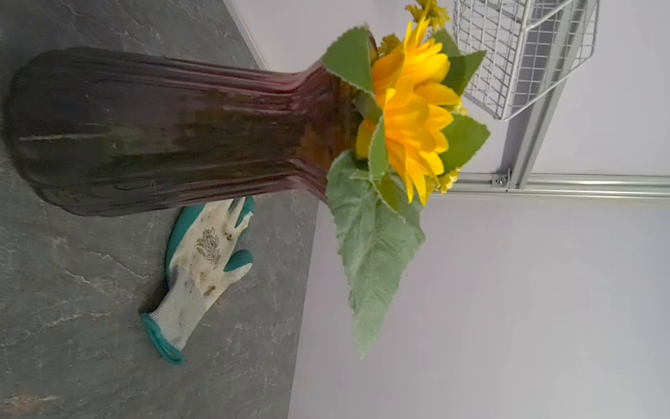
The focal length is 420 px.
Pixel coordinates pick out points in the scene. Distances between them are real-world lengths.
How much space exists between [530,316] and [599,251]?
0.170 m

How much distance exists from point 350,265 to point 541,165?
70.8cm

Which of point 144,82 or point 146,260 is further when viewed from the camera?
point 146,260

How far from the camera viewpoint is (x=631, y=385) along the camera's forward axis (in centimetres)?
67.4

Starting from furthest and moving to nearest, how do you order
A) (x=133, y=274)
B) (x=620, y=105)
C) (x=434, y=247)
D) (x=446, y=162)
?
(x=434, y=247) > (x=620, y=105) > (x=133, y=274) > (x=446, y=162)

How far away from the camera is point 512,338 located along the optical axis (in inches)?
28.98

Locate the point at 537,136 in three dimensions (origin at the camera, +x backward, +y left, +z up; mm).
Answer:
(-655, -309, 101)

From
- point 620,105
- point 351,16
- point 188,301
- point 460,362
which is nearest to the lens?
point 188,301

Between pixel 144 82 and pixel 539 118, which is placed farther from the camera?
pixel 539 118

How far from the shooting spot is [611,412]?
66.7 cm

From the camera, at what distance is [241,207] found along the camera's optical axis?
19.01 inches

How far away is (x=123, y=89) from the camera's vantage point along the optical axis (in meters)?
0.245

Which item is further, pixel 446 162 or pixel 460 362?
pixel 460 362

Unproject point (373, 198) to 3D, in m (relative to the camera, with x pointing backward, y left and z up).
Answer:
(-0.206, -0.019, 0.004)

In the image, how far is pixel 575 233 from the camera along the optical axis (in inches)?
30.66

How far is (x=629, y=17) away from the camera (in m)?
0.478

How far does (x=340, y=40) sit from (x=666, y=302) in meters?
0.812

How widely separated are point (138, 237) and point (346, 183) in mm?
249

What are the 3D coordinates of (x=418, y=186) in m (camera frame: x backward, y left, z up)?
(-0.196, -0.039, 0.009)

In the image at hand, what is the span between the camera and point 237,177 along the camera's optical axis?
245 millimetres

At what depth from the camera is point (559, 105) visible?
2.045 ft

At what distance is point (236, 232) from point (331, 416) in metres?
0.436

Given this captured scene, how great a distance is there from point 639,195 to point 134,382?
851 mm
